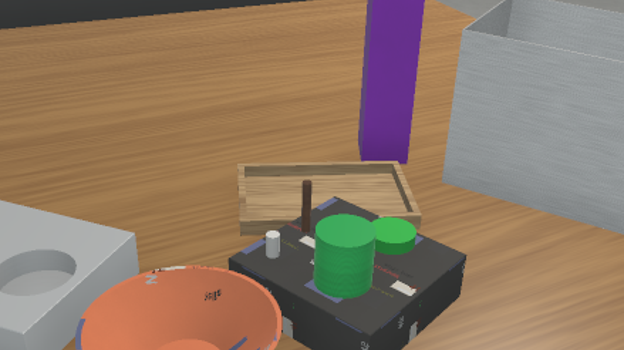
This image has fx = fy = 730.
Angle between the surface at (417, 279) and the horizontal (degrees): 0 deg
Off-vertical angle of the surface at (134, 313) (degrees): 44 deg
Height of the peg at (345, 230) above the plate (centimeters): 3.7 centimetres
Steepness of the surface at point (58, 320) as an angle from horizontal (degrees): 90 deg
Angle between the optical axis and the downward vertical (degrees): 62 deg
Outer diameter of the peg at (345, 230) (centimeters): 3.7 centimetres
